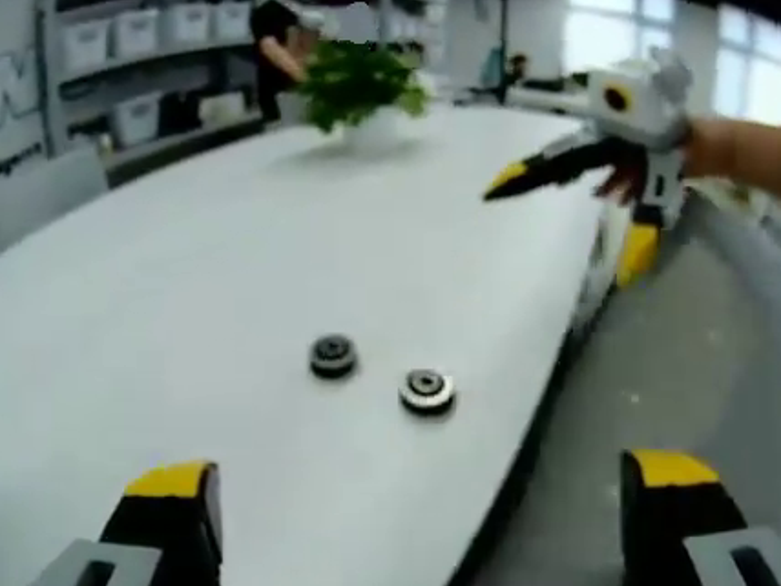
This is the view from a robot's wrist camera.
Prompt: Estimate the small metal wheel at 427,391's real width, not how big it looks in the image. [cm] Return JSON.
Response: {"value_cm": 4.1}

